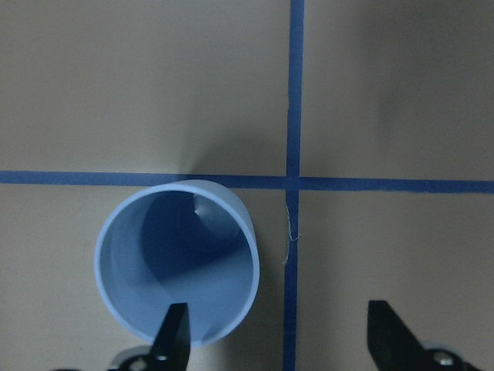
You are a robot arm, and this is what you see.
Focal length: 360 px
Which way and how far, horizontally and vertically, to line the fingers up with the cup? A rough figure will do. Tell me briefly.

You'd go 6 cm left and 0 cm up.

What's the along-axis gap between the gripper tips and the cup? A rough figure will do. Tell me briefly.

About 10 cm, forward only.

